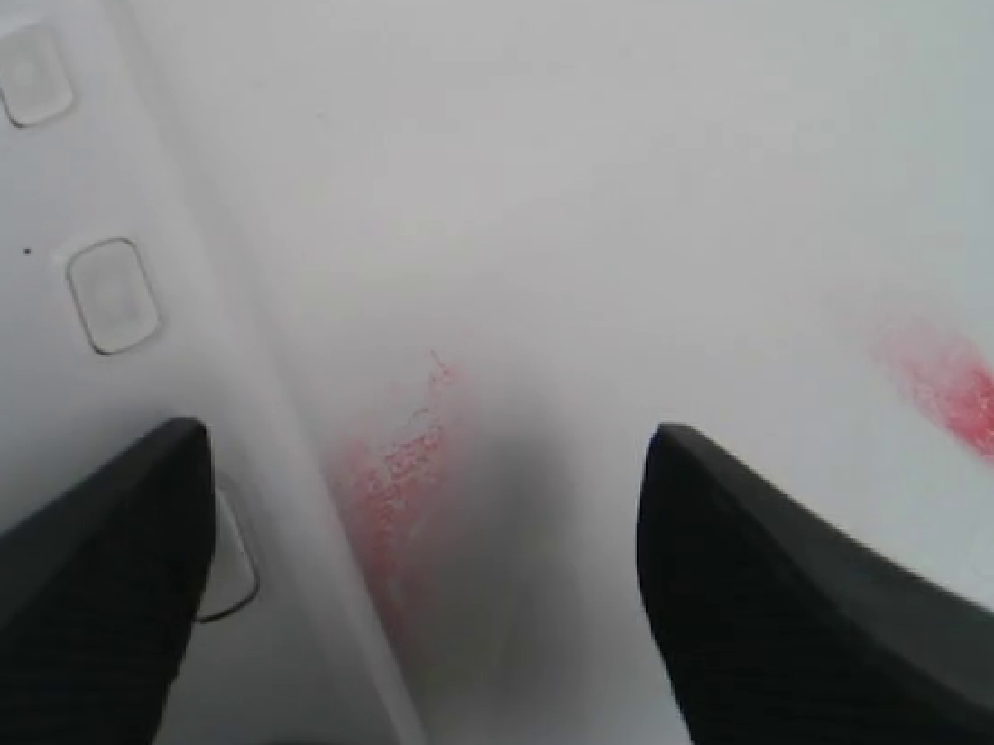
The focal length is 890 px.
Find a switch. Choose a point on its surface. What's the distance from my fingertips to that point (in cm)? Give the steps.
Where the fingertips would meet: pixel (426, 536), depth ≈ 12.0 cm
Switch: pixel (118, 311), depth ≈ 14.0 cm
Ahead = object depth - fingertip depth = 14.0 - 12.0 = 2.0 cm
Right of the fingertips ≈ -4.8 cm
Down from the fingertips ≈ -3.0 cm
Total distance = √(ahead² + right² + down²) = √(2.0² + (-4.8)² + (-3.0)²) = 6.0 cm
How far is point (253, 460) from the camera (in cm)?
13.2
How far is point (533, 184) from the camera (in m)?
0.167
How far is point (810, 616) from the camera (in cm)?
7.4
